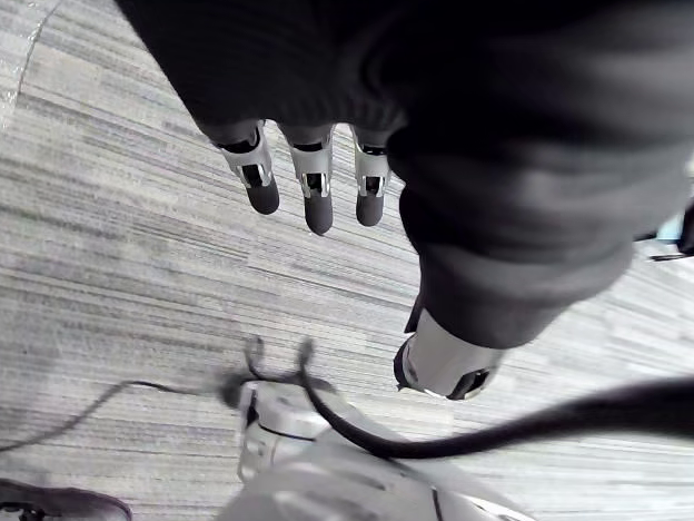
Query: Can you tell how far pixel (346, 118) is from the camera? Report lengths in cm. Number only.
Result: 7.9
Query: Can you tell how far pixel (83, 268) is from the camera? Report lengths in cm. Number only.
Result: 44.3
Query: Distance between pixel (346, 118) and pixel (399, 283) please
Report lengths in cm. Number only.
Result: 54.8
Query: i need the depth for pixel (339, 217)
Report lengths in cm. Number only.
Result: 58.7
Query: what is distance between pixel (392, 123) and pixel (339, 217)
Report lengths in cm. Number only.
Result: 52.1
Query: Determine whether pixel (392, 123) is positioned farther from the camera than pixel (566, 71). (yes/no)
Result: Yes.
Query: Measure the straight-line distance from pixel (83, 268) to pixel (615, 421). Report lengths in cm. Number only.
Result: 54.8
